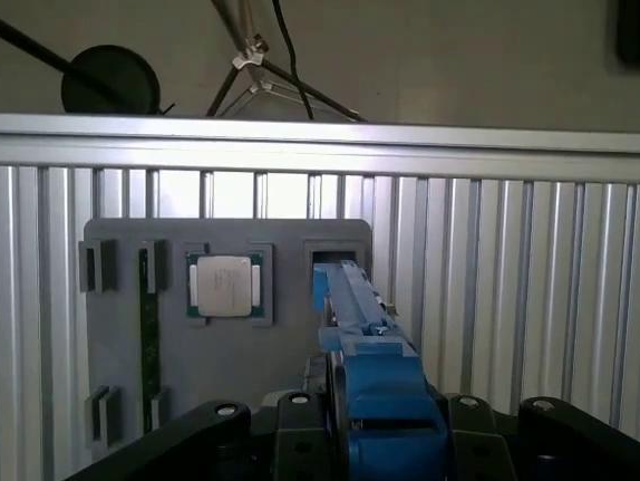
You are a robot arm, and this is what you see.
> is the tray @ (118, 334) closer than 0.5 m to the camera
A. No B. Yes
B
> What is the direct line distance between pixel (15, 9) and the disk @ (359, 338)?
A. 3.984 m B. 6.717 m C. 1.402 m D. 2.364 m
C
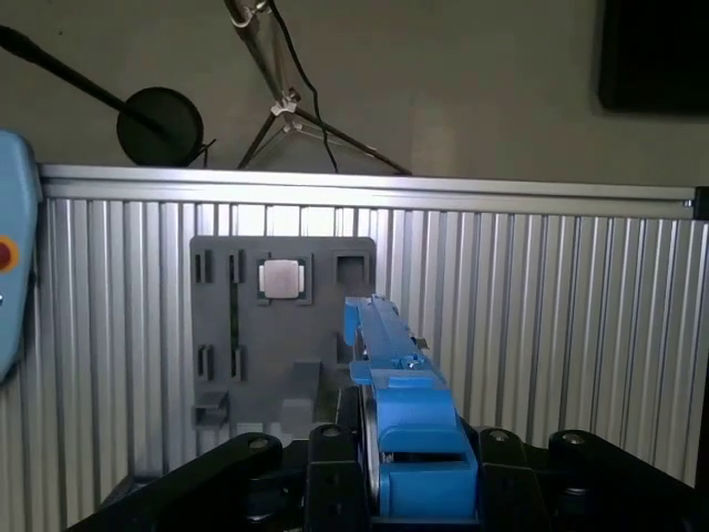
> is pixel (177, 320) closer than 0.8 m to the camera
A. No B. Yes
B
> What is the direct line distance between the grey tray @ (217, 333) and the disk @ (389, 354)?
A. 0.069 m B. 0.389 m C. 0.218 m D. 0.122 m
B
